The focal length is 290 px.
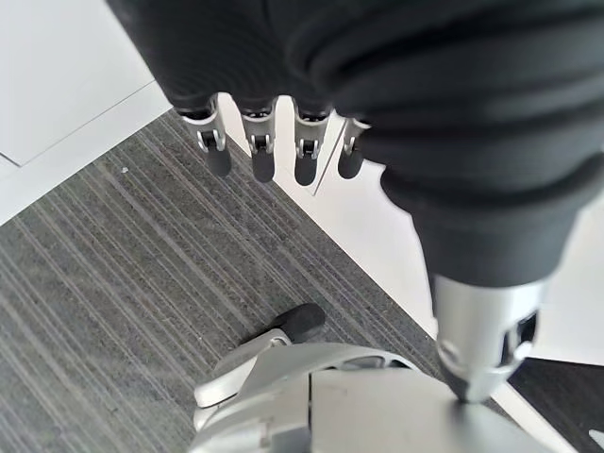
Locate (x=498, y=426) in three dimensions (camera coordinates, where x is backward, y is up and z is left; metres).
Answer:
(-0.098, -0.060, -0.063)

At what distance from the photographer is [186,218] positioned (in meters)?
0.647

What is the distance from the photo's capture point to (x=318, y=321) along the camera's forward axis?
23.87 inches

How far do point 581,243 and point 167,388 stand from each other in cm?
65.3

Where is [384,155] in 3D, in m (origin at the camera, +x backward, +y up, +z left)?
(-0.063, 0.019, -0.016)

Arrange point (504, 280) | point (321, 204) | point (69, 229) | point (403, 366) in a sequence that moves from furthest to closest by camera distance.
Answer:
1. point (69, 229)
2. point (321, 204)
3. point (403, 366)
4. point (504, 280)

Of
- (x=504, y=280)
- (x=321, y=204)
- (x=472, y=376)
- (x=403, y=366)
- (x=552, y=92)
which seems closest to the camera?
(x=552, y=92)

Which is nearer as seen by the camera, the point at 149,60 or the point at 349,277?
the point at 149,60

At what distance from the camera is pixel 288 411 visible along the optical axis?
0.117 metres

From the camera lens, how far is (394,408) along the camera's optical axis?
0.349 feet

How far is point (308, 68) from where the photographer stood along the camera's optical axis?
63mm

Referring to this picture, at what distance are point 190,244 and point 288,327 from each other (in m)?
0.274

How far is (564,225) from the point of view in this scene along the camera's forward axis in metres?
0.057

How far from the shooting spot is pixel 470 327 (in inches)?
3.07

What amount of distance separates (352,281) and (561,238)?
1.936 feet

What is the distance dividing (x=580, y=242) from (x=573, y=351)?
0.574ft

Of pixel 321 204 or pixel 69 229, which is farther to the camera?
pixel 69 229

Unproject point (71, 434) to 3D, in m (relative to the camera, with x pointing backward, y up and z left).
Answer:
(-0.535, -0.349, 0.435)

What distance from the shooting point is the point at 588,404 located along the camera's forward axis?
0.371 metres

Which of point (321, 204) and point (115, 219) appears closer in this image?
point (321, 204)

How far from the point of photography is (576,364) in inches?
13.29

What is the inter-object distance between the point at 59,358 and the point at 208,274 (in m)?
0.310

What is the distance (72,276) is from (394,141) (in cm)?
73.7
